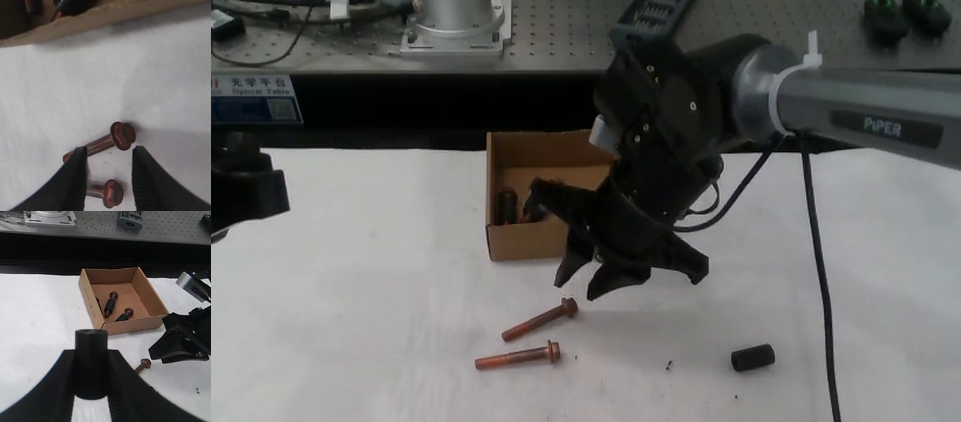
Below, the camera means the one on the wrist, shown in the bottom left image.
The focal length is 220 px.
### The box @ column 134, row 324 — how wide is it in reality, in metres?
About 0.157 m

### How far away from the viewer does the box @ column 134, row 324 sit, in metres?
About 0.428 m

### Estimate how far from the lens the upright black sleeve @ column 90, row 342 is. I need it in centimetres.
About 10.7 cm

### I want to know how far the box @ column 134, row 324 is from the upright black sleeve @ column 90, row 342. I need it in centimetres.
About 33.3 cm

